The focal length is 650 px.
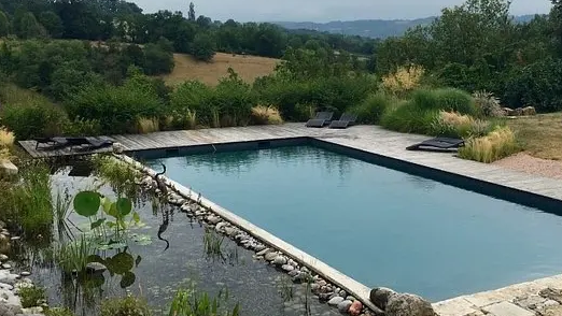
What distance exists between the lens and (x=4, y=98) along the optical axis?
14.0 meters

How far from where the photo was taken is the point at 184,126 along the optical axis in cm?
1397

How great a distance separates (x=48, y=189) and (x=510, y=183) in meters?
5.53

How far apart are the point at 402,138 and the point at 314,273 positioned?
733cm

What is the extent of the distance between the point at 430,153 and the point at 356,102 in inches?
188

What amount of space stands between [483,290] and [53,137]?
9.56m

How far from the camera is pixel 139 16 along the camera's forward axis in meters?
34.7

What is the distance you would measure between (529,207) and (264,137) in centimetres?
618

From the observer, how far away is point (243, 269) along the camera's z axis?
18.3ft

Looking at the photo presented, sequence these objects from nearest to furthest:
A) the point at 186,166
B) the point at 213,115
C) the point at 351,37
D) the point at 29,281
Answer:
1. the point at 29,281
2. the point at 186,166
3. the point at 213,115
4. the point at 351,37

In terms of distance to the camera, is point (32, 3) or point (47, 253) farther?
point (32, 3)

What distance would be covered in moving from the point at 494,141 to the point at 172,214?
5260 millimetres

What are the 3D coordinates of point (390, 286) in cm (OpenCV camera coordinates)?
(92, 108, 542)

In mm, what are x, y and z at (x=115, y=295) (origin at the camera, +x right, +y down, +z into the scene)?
(-1264, 1055, 5111)

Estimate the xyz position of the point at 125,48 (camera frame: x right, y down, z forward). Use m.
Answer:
(-6.94, -4.90, 29.92)

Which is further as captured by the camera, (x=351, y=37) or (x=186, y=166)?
(x=351, y=37)

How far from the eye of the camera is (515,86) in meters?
16.3

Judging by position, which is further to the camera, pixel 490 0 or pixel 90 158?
pixel 490 0

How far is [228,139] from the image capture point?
12.5 m

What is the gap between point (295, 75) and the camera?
16616mm

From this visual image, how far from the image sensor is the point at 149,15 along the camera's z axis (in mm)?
34984

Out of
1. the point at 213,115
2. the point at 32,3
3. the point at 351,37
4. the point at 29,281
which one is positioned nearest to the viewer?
the point at 29,281

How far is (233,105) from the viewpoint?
14.3m
